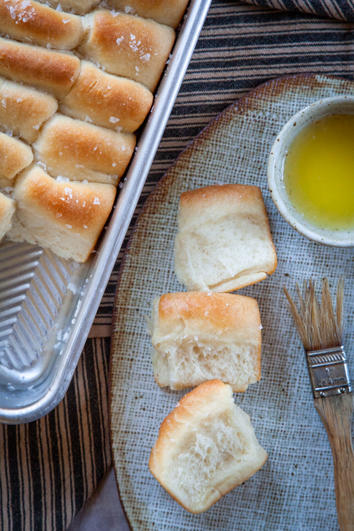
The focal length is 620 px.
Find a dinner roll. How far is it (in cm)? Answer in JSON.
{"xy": [205, 447], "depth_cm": 38.6}
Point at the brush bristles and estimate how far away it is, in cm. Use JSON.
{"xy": [318, 316], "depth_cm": 40.5}
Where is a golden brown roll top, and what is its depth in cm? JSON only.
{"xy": [60, 213], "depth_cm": 36.3}
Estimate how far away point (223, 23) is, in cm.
42.7
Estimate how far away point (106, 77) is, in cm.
36.3
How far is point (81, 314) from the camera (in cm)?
38.4
